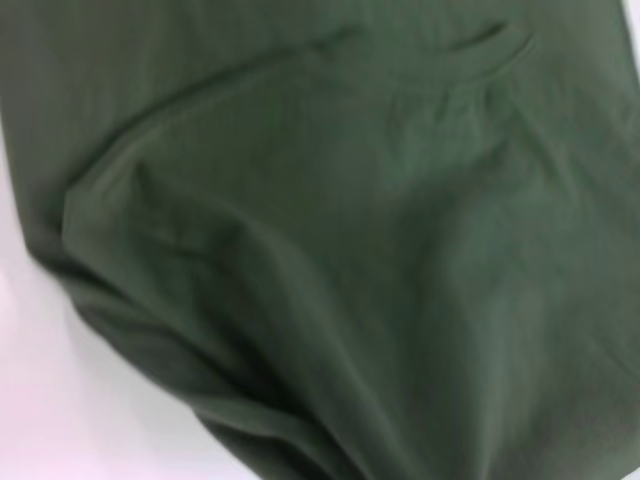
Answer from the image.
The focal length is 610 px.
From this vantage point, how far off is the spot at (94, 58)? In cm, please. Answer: about 25.4 cm
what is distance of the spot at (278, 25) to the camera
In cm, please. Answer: about 30.3 cm
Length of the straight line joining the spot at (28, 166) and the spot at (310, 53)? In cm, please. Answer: about 14.7 cm
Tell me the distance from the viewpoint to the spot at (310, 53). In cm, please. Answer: about 31.0 cm
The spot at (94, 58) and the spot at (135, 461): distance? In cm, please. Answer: about 16.5 cm
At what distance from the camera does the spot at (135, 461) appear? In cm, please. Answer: about 24.4 cm
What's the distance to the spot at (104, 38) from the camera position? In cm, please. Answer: about 25.7 cm
